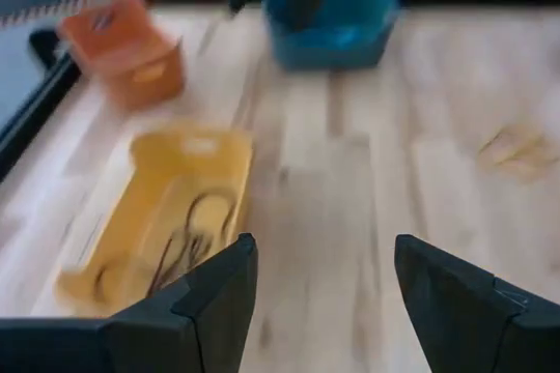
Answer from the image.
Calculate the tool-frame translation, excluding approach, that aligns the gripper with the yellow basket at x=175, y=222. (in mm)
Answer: 115mm left, then 69mm down
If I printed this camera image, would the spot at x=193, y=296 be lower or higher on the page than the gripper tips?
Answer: Lower
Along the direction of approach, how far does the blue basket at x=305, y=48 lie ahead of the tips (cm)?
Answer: 31.9cm
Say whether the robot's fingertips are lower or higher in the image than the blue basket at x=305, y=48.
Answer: Lower
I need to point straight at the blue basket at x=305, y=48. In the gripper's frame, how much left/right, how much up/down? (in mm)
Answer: 2mm left, then 77mm up
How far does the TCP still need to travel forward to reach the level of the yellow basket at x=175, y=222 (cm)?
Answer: 16.4cm
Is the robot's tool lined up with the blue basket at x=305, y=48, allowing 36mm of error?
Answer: No
